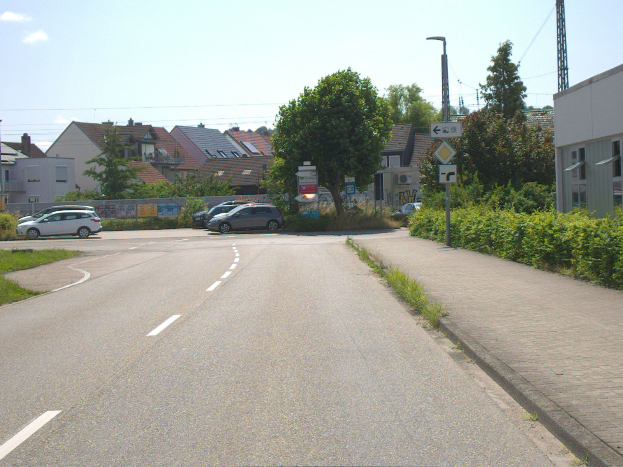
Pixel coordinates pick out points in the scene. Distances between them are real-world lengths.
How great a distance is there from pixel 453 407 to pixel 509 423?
888 millimetres

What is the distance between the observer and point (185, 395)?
10929 millimetres

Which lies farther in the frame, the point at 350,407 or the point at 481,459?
the point at 350,407

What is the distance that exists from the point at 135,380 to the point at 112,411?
5.62 ft

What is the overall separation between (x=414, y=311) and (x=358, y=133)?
54.6 metres

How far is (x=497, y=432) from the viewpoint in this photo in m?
9.09

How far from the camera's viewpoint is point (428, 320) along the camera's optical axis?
710 inches

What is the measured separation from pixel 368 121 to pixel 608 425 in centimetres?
6671

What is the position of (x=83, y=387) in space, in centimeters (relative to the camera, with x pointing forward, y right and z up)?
(1150, -196, -132)

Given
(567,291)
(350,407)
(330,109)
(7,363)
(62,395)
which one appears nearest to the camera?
(350,407)

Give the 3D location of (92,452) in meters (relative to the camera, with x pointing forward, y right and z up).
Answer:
(8.42, -1.38, -1.37)

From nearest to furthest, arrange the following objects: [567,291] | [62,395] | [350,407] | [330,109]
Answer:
[350,407], [62,395], [567,291], [330,109]

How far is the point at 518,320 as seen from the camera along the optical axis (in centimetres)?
1604

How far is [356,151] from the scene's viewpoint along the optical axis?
245 ft

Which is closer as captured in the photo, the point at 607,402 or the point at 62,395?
the point at 607,402

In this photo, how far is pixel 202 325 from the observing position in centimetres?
1723

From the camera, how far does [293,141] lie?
7664 centimetres

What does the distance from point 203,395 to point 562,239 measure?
609 inches

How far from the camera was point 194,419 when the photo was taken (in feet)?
31.7

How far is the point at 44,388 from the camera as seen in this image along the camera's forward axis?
38.2 ft

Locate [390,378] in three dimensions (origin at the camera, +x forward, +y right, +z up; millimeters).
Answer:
(12066, 717, -1306)

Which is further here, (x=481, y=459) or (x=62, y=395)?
(x=62, y=395)

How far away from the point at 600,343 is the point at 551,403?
3.58 meters
